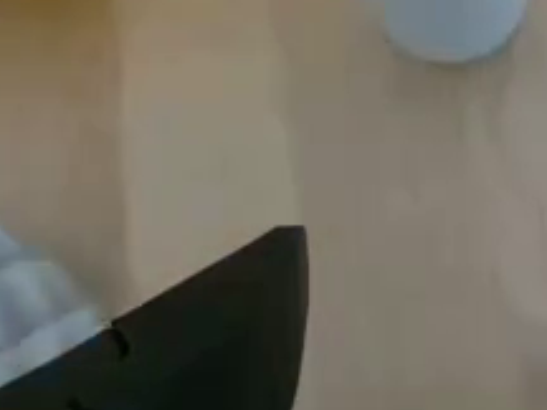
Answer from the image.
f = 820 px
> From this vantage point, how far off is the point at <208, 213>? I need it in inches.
I'd say 8.7 in.
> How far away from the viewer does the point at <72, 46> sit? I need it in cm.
The depth is 25.2 cm.
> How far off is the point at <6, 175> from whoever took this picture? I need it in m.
I'd estimate 0.247 m.
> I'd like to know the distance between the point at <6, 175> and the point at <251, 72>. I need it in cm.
It comes to 7.5 cm.
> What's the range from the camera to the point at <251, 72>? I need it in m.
The camera is 0.230 m from the point at <251, 72>.
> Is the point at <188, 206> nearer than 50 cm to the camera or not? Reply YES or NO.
YES
